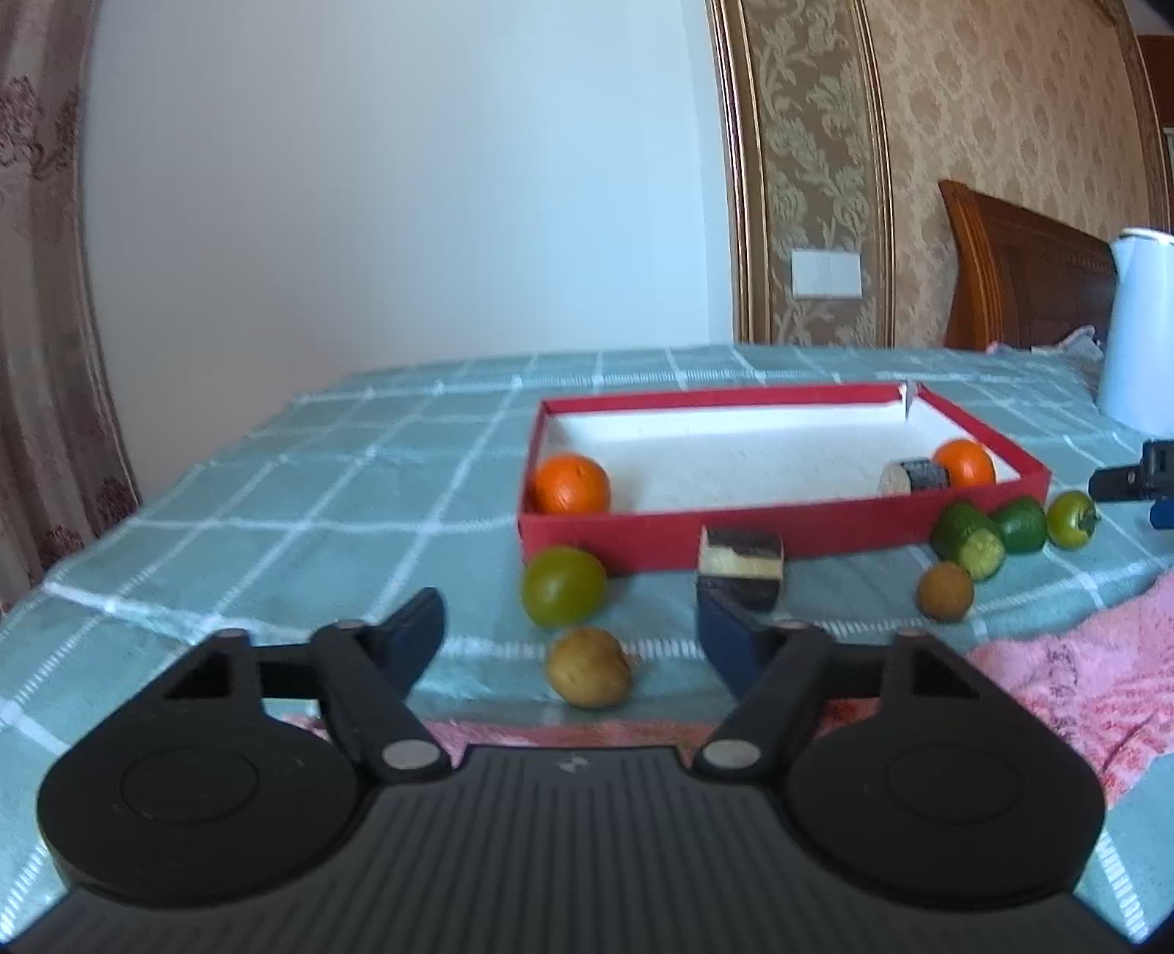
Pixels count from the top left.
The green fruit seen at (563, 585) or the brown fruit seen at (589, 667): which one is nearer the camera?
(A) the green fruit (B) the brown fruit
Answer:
(B) the brown fruit
